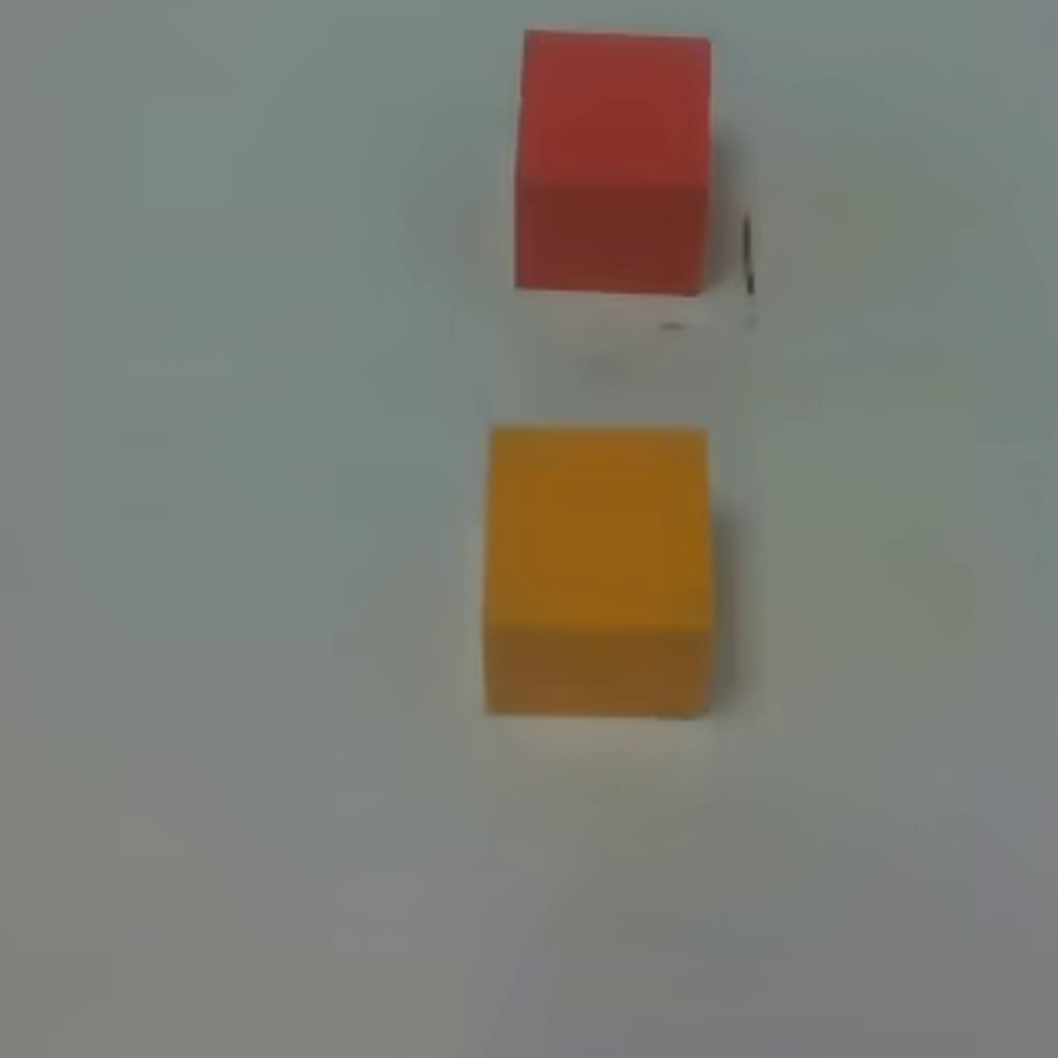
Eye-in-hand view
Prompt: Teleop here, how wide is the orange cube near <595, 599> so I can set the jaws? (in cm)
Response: 4.0

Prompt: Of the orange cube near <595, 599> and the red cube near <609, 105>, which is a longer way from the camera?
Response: red cube

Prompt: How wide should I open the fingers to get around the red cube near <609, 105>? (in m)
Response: 0.039

